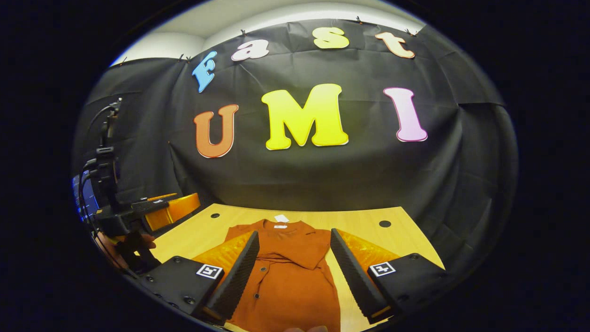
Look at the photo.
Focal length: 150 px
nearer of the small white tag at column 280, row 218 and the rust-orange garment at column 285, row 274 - the rust-orange garment
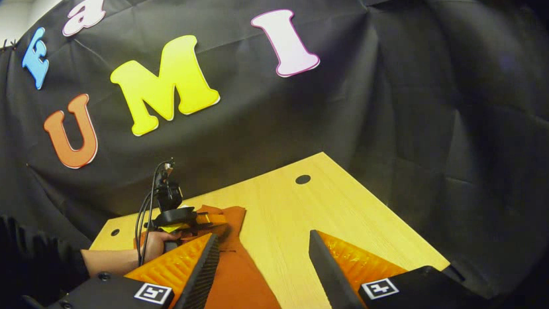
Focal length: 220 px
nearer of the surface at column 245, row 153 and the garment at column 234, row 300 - the garment at column 234, row 300
